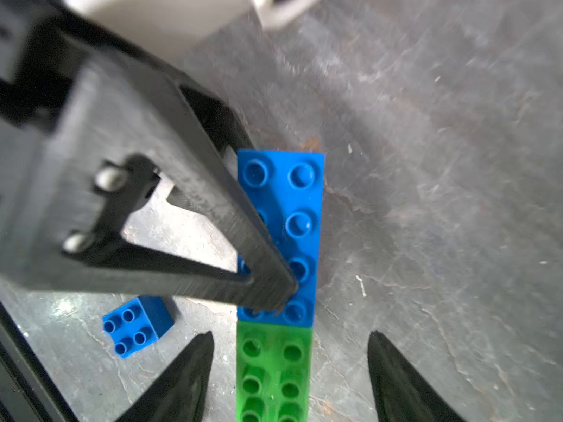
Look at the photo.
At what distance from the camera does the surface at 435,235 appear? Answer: About 16.1 cm from the camera.
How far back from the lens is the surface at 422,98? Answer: It's roughly 15.7 cm from the lens.
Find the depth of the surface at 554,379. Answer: Estimated at 15.7 cm.
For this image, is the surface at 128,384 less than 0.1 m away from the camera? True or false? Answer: false
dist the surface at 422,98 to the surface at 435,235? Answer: It's about 8.8 cm.
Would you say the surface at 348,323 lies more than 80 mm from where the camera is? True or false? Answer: true
